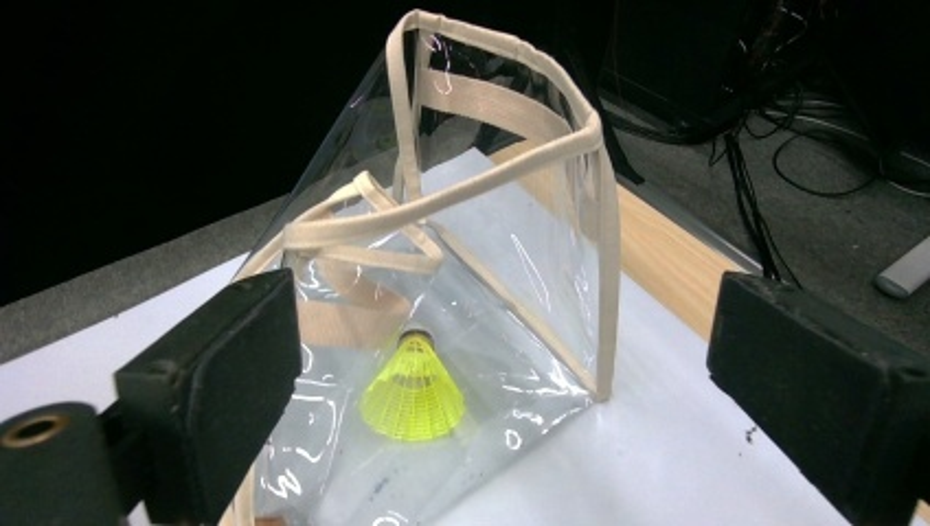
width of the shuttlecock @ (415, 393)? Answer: About 6.3 centimetres, judging by the image.
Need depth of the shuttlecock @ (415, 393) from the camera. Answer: Depth: 30.3 centimetres.
